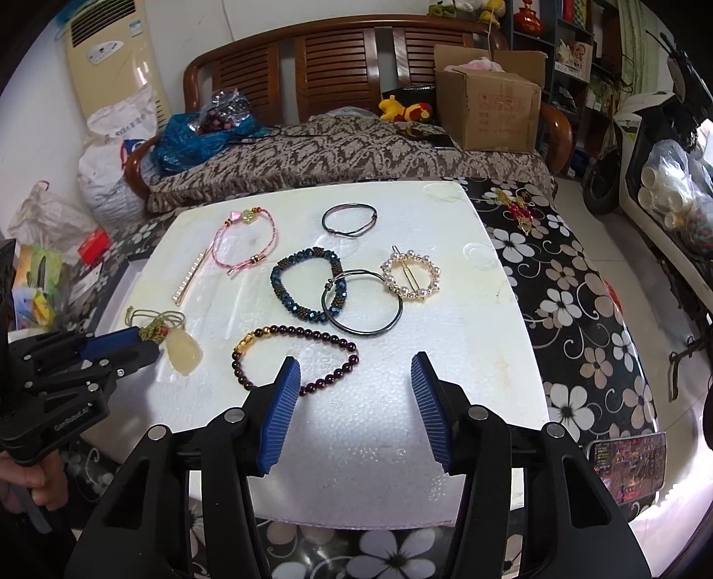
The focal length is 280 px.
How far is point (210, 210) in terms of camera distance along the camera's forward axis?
0.914 ft

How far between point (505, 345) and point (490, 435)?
9.9 centimetres

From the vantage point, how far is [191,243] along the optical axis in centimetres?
24.3

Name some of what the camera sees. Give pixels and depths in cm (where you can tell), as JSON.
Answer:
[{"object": "pink cord bracelet", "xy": [247, 241]}, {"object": "blue bead bracelet", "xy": [305, 285]}, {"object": "black cord bracelet", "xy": [350, 218]}, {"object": "black floral tablecloth", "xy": [579, 312], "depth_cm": 25.5}, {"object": "dark metal bangle", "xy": [363, 303]}, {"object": "dark red bead bracelet", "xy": [294, 352]}]

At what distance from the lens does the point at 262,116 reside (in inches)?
42.04

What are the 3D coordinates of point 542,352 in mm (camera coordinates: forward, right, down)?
(236, 195, 61)

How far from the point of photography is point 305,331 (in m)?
0.16

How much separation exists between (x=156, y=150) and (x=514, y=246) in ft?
4.27

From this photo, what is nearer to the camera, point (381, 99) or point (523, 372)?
point (523, 372)

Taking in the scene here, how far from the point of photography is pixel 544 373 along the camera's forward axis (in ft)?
0.73

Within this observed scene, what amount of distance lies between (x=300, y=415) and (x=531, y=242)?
0.38 metres

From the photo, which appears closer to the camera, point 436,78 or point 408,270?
point 408,270

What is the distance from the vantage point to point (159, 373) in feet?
0.51

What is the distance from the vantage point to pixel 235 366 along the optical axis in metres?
0.15

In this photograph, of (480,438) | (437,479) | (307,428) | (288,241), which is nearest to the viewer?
(480,438)

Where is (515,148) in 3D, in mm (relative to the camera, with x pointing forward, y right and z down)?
(717, 538, -496)

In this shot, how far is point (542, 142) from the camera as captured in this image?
2.295 ft

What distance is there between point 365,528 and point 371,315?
0.406 feet
